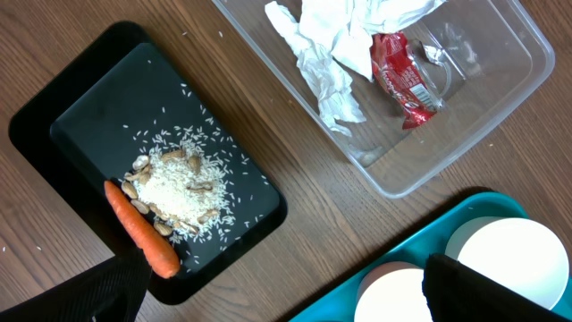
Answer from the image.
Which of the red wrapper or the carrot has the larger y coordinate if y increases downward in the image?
the carrot
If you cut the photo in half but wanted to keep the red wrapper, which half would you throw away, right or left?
left
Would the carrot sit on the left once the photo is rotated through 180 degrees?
no
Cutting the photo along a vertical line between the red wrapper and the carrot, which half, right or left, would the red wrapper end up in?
right
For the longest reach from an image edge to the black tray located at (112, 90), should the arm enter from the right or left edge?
right
